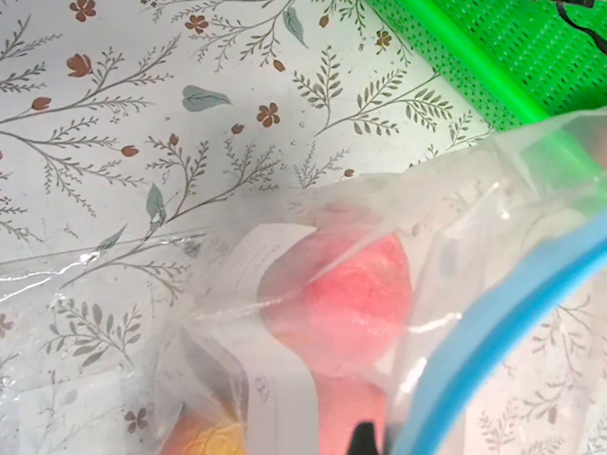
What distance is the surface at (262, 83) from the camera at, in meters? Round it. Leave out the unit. 0.39
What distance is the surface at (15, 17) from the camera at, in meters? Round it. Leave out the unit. 0.38
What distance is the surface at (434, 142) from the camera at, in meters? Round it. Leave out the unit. 0.40
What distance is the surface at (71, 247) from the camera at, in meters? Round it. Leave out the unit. 0.37
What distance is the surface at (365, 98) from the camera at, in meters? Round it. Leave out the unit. 0.40
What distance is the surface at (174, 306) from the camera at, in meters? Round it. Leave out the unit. 0.37
